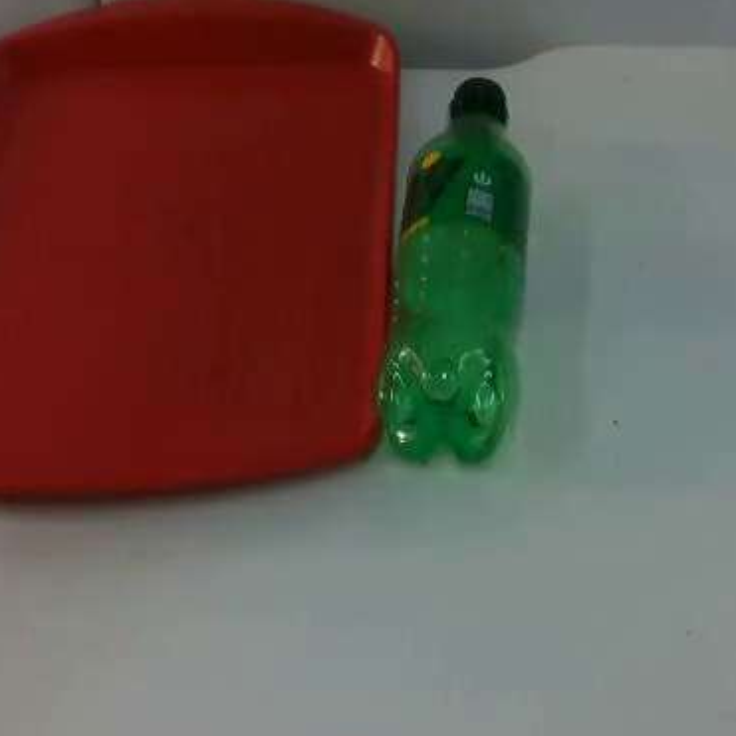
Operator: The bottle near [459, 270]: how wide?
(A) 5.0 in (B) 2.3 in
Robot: B
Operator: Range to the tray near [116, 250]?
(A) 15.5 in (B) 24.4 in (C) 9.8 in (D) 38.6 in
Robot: B
